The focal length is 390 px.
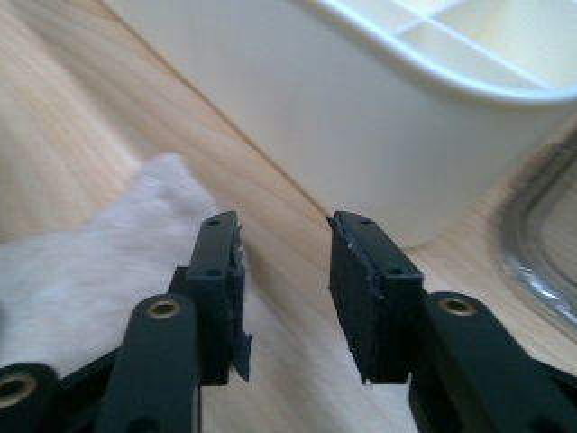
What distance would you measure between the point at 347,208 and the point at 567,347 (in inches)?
3.33

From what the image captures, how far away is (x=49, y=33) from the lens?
0.643 ft

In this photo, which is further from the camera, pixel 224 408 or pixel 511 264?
pixel 511 264

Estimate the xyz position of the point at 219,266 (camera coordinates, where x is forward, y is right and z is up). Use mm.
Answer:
(72, -13, -9)

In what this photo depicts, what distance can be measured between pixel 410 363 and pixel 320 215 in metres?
0.083

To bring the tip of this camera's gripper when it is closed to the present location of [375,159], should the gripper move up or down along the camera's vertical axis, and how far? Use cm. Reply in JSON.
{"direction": "up", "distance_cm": 2.2}

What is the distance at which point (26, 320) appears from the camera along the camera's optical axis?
0.110m

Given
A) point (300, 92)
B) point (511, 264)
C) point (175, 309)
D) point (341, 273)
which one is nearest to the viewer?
point (175, 309)

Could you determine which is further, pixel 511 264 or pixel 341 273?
pixel 511 264

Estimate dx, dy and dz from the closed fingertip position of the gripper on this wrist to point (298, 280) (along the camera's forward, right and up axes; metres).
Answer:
(0.024, 0.005, -0.016)

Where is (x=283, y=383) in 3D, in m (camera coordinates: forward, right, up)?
(0.118, -0.002, -0.050)

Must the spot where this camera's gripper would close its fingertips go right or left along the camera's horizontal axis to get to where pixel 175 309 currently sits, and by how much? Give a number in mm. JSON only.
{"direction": "left", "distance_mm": 17}

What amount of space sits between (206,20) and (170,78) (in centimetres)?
5.8

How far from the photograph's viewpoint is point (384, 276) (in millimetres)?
71

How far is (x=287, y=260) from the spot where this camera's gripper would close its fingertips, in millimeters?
29

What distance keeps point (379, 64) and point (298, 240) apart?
2.87 inches

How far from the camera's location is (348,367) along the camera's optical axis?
0.404ft

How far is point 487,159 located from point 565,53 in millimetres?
118

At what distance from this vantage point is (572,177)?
6.98 inches

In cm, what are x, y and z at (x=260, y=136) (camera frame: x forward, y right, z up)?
(15.5, -1.1, 3.2)

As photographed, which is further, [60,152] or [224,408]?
[60,152]

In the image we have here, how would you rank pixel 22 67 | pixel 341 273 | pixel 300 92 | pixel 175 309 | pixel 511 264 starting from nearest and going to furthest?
1. pixel 175 309
2. pixel 341 273
3. pixel 300 92
4. pixel 511 264
5. pixel 22 67

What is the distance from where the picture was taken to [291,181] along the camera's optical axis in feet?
0.526

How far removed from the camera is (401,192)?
116 mm

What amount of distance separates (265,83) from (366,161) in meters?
0.044

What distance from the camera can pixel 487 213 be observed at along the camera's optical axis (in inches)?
6.43

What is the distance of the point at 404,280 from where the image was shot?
0.235 feet
